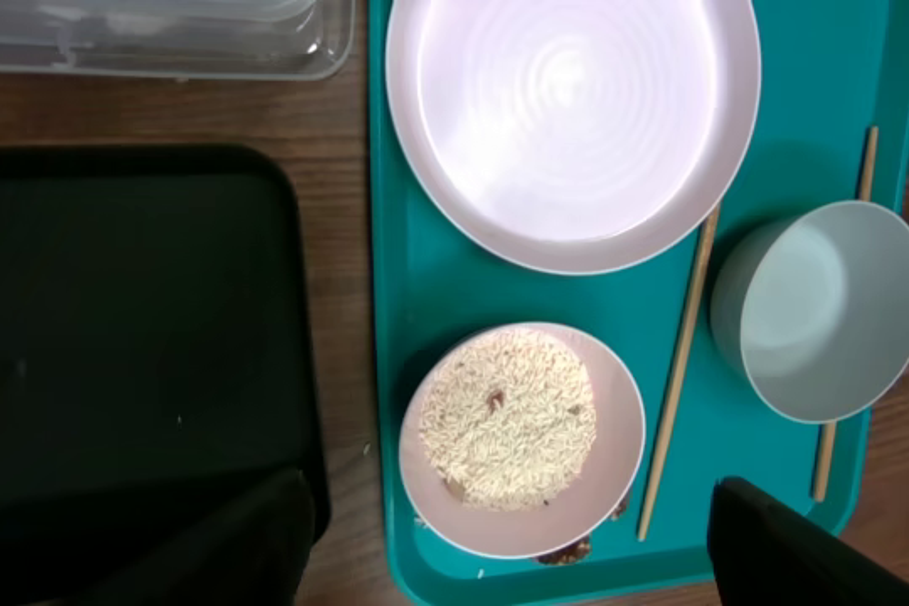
Prompt: From the tips of the fingers, how far forward along the approach axis is the rice plate at [520, 428]? A rough figure will do.
Response: Estimated 16 centimetres.

